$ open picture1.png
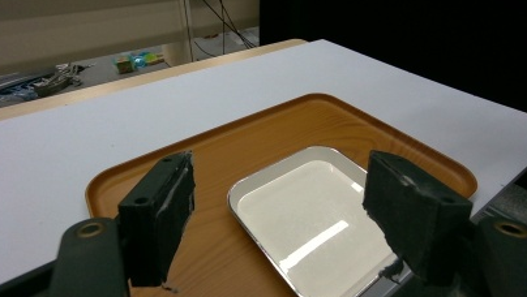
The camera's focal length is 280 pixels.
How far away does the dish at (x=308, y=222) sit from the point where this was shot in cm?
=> about 28.8 cm
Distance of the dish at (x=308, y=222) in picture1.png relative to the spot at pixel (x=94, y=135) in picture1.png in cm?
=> about 33.2 cm
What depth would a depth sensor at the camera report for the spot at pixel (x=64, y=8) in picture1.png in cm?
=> about 131.9 cm
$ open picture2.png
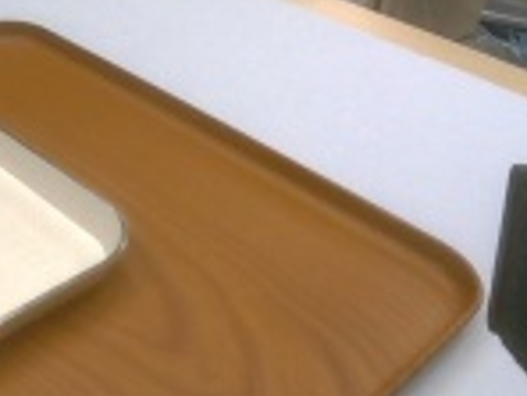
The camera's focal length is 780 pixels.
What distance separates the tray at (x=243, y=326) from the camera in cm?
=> about 33.7 cm
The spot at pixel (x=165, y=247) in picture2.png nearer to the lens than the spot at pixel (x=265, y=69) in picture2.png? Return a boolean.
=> true
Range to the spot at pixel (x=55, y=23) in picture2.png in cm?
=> about 58.3 cm
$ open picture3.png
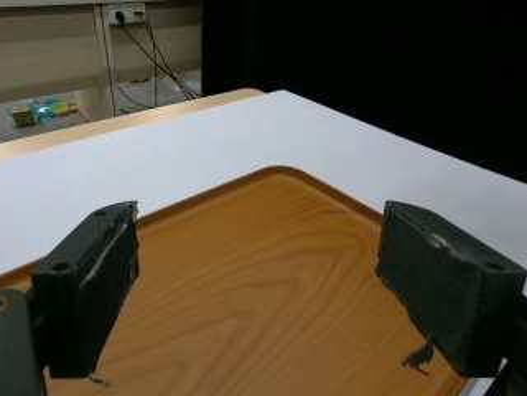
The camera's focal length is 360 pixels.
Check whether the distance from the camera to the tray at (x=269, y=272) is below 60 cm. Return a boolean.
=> true
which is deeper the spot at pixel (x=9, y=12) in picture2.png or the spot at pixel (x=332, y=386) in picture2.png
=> the spot at pixel (x=9, y=12) in picture2.png
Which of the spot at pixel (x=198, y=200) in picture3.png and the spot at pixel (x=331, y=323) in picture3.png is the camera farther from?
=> the spot at pixel (x=198, y=200) in picture3.png
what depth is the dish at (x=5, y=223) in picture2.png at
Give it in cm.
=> about 36.4 cm
